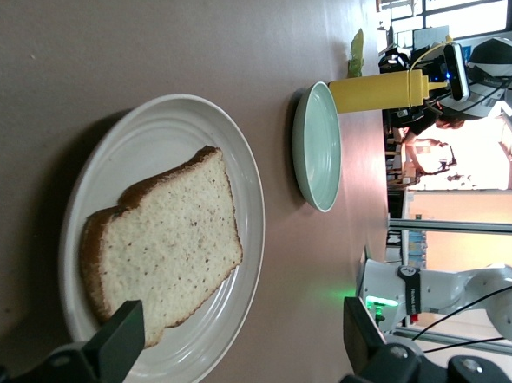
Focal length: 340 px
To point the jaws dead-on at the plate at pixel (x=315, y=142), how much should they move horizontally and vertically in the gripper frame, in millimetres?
Move the gripper 89 millimetres to the right and 87 millimetres up.

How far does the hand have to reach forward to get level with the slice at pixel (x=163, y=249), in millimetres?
51 millimetres or so.

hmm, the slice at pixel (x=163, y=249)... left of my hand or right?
Left, I think.

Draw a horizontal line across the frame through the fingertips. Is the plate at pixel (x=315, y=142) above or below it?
In the frame, the plate at pixel (x=315, y=142) is above the fingertips.

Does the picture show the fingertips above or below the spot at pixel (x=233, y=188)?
The fingertips appear below the spot at pixel (x=233, y=188) in the picture.

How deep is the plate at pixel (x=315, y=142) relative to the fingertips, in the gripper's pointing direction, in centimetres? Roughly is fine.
40 centimetres.

